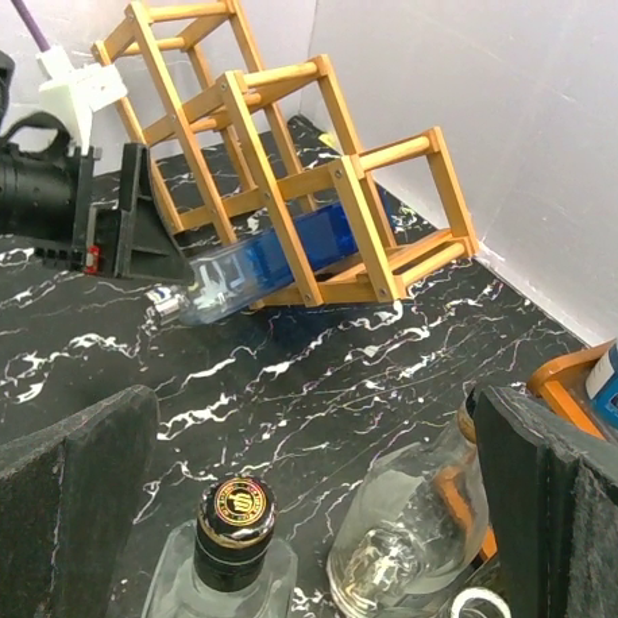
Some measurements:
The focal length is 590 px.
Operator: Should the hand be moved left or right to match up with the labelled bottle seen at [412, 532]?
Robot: right
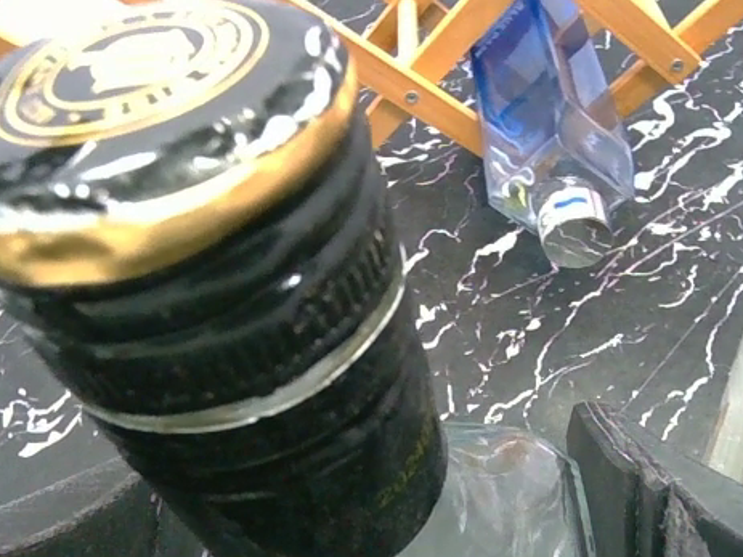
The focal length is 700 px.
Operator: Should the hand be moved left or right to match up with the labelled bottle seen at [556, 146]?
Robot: right
